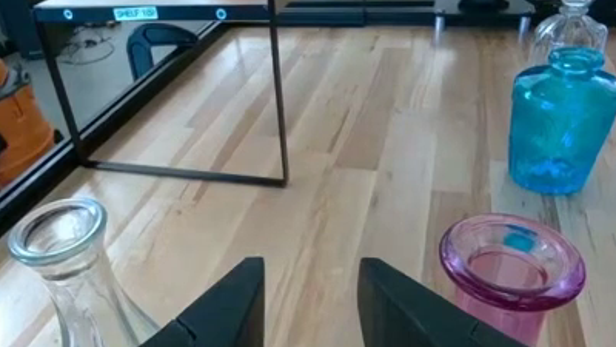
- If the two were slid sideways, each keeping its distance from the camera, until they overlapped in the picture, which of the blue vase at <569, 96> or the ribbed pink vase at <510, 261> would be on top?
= the ribbed pink vase
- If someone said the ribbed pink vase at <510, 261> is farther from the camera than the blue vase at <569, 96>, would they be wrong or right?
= wrong
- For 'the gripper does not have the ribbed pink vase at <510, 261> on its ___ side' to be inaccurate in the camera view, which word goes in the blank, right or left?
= right
